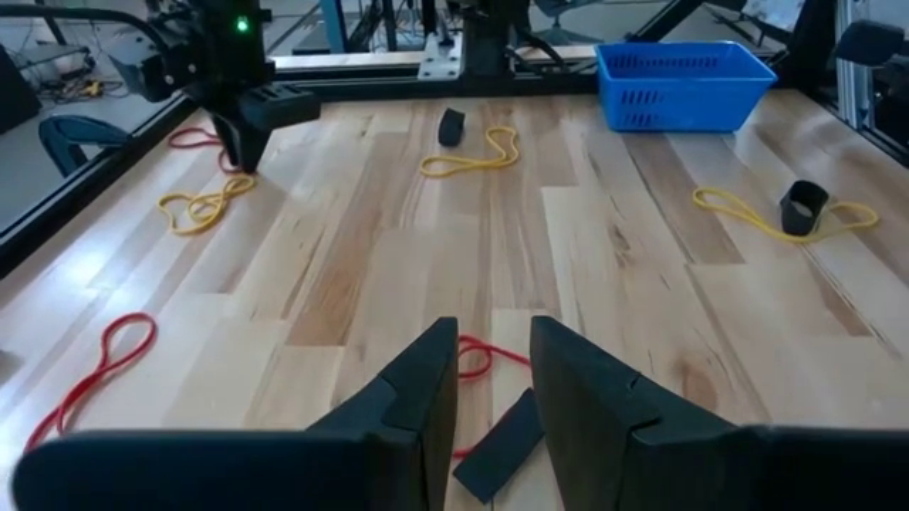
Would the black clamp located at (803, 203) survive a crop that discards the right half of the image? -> No
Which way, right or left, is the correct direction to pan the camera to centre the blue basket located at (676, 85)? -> Right
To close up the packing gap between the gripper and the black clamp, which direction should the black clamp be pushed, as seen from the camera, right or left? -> Left
